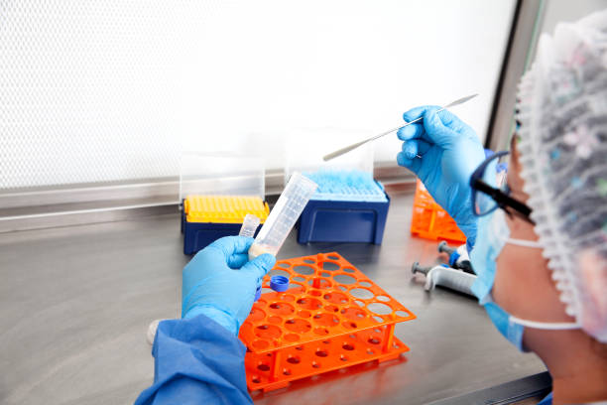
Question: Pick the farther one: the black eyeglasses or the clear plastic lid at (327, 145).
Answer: The clear plastic lid

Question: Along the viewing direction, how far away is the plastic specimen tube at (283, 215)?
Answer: Approximately 750 mm

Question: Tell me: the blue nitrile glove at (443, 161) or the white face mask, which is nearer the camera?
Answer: The white face mask

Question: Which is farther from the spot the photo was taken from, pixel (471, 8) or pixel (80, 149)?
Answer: Pixel (471, 8)

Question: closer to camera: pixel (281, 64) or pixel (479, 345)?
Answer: Pixel (479, 345)

